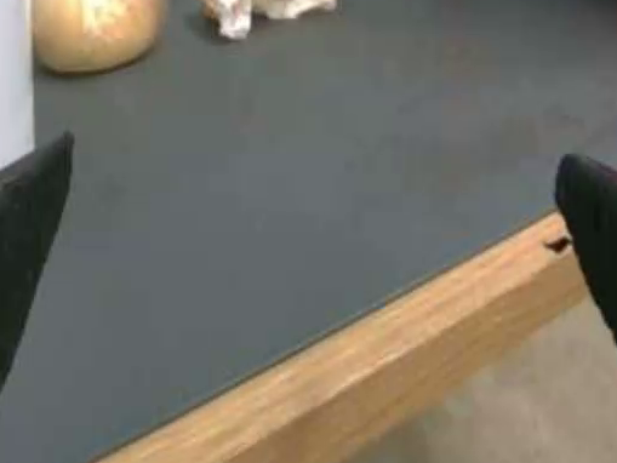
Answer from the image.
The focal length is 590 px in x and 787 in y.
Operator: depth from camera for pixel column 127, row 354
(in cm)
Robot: 17.3 cm.
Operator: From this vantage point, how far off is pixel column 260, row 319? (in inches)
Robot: 7.3 in.
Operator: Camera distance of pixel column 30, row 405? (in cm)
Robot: 15.9 cm.
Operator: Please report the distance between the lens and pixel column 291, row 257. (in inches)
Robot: 8.1 in.
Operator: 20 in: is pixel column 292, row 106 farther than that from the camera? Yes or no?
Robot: No.
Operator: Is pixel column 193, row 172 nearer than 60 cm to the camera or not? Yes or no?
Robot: Yes.
